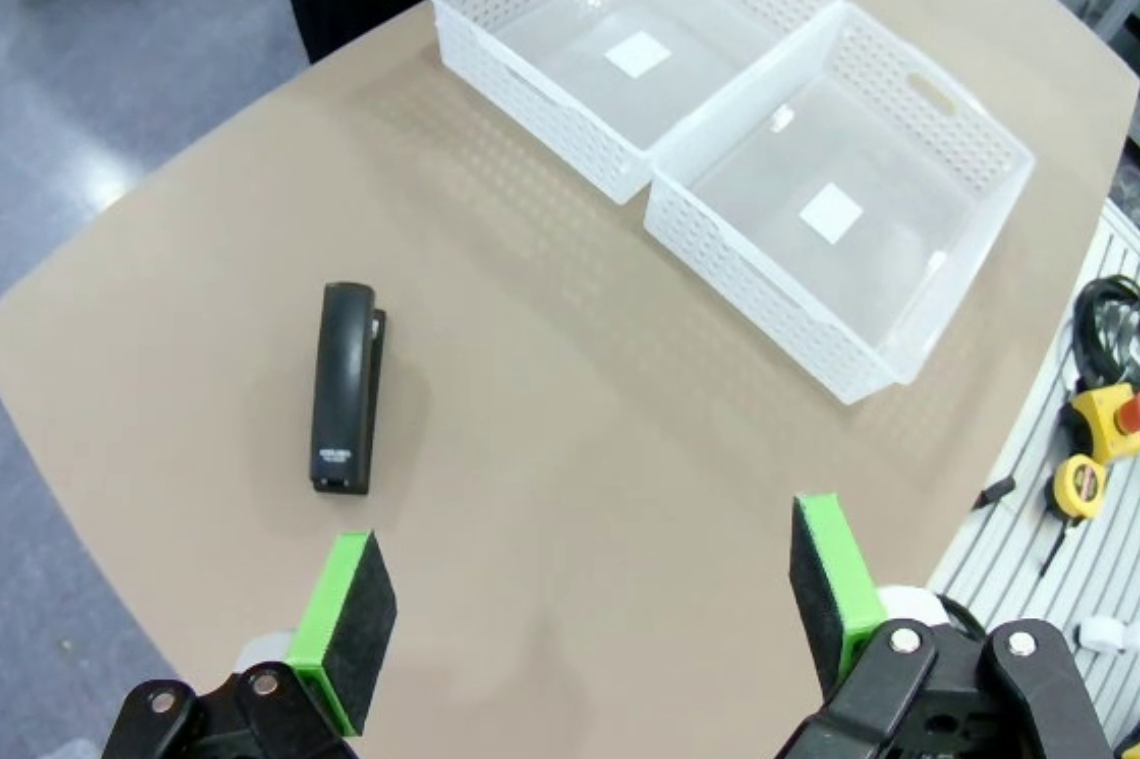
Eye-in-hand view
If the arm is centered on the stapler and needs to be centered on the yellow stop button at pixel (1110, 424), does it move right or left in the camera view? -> right
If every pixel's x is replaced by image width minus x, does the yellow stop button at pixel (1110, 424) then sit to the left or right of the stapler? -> left
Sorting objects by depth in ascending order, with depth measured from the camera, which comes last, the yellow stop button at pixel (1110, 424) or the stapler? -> the yellow stop button
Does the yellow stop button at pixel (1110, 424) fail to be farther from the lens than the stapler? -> no
